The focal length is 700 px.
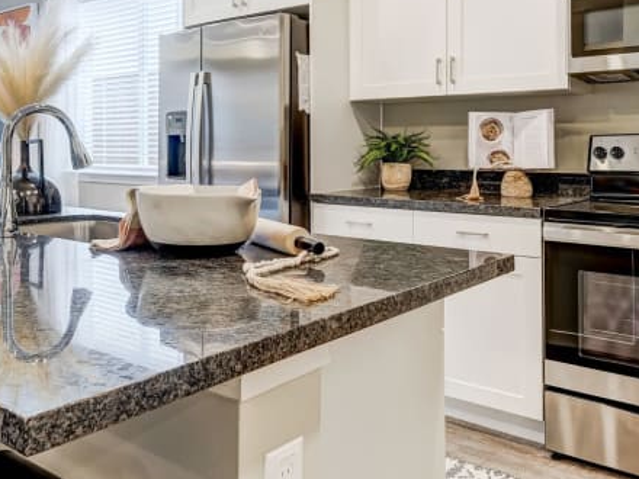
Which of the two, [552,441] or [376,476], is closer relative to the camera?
[376,476]

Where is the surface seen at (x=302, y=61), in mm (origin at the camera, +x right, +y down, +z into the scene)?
(-82, -854, 3278)

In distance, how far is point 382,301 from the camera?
1.03 meters

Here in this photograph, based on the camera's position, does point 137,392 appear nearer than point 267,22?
Yes

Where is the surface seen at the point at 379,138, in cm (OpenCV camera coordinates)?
(30, -52, 356)

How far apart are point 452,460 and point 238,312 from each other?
1.92 m

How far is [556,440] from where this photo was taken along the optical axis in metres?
2.66

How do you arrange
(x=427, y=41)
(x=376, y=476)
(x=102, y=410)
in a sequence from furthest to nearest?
(x=427, y=41), (x=376, y=476), (x=102, y=410)

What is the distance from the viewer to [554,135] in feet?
10.1

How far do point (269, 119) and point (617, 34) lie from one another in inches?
60.1

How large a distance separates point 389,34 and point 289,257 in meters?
2.24

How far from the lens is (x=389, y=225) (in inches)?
121

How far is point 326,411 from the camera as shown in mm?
1216

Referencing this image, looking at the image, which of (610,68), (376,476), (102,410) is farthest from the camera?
(610,68)

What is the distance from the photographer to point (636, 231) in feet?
7.77

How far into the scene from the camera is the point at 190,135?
3617mm

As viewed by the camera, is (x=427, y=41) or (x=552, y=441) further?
(x=427, y=41)

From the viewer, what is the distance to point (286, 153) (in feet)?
10.7

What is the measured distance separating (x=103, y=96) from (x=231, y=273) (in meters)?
4.40

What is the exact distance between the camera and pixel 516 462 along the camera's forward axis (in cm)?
266

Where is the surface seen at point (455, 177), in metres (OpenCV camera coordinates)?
(0.67, -0.32, 3.51)

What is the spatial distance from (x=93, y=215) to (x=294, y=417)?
1.39m

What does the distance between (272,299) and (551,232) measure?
70.3 inches
